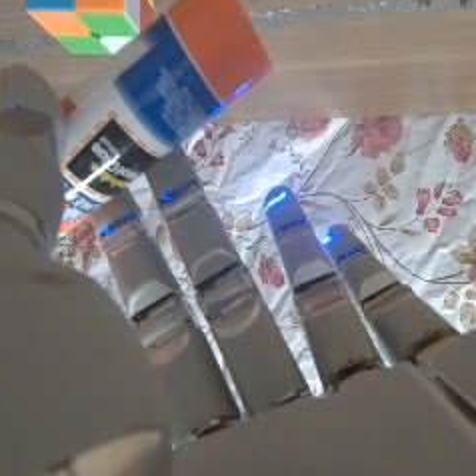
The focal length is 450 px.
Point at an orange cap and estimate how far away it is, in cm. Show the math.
Position in the image: (211, 23)
Endpoints: (190, 55), (249, 18)
Apparent span = sqrt((249 - 190)^2 + (55 - 18)^2) = 70 px
Real span ≈ 1.7 cm
Distance = focal length * real span / apparent span = 450 * 1.7 / 70 = 10.9 cm
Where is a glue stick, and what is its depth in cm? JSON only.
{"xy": [167, 85], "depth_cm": 11.1}
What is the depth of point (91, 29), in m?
0.232
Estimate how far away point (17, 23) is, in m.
0.341
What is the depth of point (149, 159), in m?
0.120
